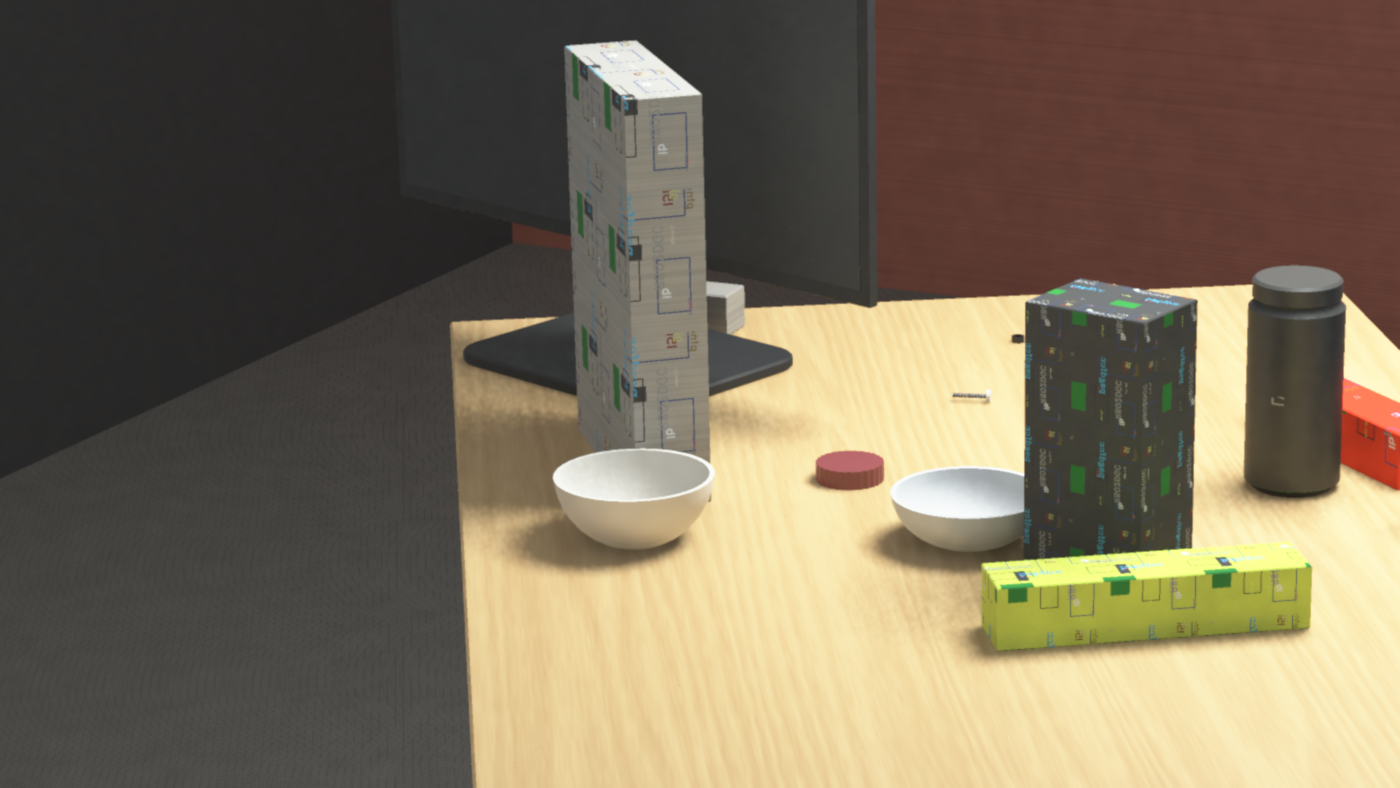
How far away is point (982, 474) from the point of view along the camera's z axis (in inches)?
88.36

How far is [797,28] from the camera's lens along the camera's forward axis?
2.386 metres

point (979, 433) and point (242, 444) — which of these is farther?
point (242, 444)

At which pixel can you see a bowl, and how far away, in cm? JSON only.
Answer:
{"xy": [962, 507], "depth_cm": 224.1}

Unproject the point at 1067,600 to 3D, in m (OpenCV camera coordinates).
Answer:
(0.220, 0.123, 2.021)

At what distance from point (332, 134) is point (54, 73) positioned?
0.789 metres

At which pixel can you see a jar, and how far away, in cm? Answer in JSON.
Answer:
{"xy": [1294, 381], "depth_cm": 224.2}

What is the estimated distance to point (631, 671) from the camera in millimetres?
2009

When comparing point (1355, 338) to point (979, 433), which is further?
point (1355, 338)

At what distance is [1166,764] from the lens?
73.33 inches

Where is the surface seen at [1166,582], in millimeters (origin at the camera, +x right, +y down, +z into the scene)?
(280, 113, 2026)

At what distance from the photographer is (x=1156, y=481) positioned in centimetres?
210.0

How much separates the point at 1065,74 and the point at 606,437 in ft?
12.143

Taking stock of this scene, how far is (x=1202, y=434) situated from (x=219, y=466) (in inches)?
123.76

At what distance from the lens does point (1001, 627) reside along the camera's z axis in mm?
2020

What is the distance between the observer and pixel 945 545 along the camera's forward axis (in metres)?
2.175

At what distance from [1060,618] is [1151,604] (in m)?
0.056

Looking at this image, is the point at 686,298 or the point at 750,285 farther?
the point at 750,285

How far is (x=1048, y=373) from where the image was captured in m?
2.109
